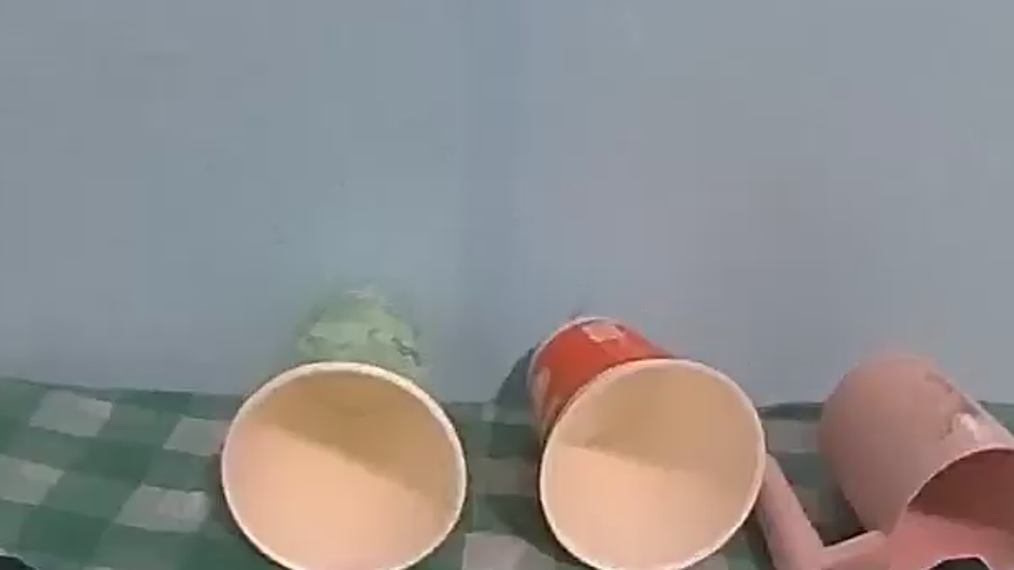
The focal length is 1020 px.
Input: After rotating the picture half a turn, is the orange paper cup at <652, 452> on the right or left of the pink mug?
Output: Right.
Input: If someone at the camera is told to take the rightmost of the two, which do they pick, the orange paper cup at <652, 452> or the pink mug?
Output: The pink mug.
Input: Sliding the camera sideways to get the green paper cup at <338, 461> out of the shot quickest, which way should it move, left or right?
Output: Right.
